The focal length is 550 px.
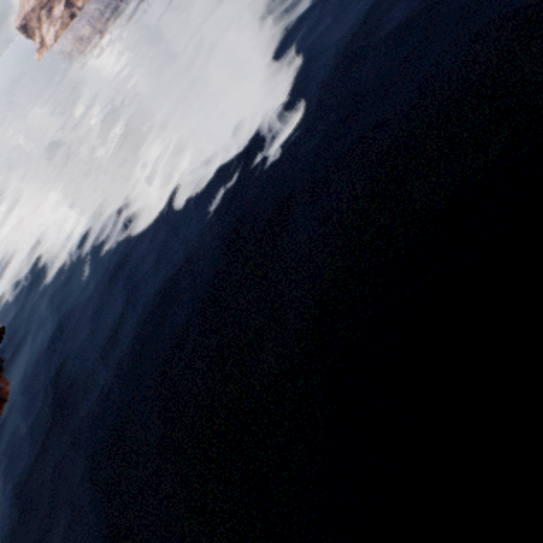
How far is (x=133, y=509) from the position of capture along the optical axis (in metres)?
25.2

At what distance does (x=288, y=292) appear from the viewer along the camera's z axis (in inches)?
978

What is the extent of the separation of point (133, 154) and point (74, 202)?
9911mm

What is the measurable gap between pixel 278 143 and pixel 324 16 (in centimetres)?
1115

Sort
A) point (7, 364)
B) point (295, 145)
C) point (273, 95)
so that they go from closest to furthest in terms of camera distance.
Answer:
point (295, 145)
point (273, 95)
point (7, 364)

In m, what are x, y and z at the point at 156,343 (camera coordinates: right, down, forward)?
(-6.37, 3.73, 30.57)

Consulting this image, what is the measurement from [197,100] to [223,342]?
2598 cm

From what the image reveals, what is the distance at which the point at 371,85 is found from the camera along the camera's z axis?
28.0m

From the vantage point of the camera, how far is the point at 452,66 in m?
24.2

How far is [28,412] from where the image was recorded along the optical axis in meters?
37.6

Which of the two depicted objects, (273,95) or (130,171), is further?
(130,171)

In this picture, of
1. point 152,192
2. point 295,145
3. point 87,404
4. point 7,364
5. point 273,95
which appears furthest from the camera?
point 7,364

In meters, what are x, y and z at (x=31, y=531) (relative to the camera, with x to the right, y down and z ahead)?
(-12.49, 13.18, 30.14)

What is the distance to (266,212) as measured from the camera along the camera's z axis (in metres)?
29.1

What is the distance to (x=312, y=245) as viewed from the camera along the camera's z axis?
25155 millimetres

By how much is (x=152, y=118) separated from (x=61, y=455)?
31546 millimetres

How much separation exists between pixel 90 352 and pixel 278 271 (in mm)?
16082

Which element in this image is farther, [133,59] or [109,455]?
[133,59]

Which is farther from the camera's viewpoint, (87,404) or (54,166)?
(54,166)

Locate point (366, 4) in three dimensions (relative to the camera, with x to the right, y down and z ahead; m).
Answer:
(5.85, -16.68, 32.57)

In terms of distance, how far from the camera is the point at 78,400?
3362 centimetres

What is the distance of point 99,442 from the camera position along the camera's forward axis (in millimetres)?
29790

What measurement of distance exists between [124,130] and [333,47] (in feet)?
98.2
